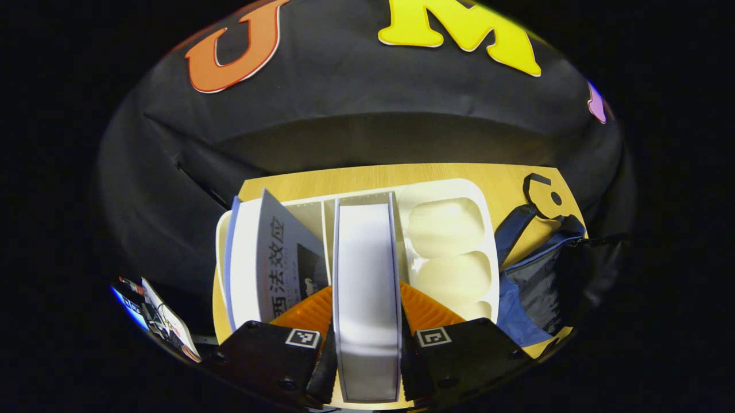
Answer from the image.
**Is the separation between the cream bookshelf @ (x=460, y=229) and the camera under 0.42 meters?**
yes

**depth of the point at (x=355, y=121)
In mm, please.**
Maybe 322 millimeters.

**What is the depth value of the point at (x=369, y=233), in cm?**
Maybe 12.8 centimeters.

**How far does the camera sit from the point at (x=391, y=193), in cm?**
The camera is 18.3 centimeters from the point at (x=391, y=193).

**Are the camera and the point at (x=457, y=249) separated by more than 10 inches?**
no

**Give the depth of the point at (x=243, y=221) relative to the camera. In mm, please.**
It's roughly 121 millimeters from the lens.

